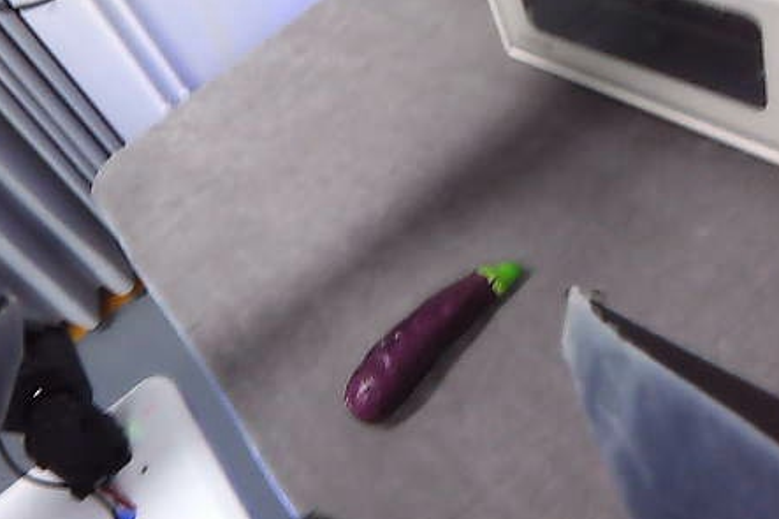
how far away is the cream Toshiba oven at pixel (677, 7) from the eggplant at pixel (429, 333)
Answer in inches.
11.2 in.
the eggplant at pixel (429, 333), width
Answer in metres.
0.038 m.
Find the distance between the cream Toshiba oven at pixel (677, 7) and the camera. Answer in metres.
0.541 m.
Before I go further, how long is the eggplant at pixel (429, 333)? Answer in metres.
0.159 m.
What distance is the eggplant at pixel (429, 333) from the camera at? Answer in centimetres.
57.7 cm.
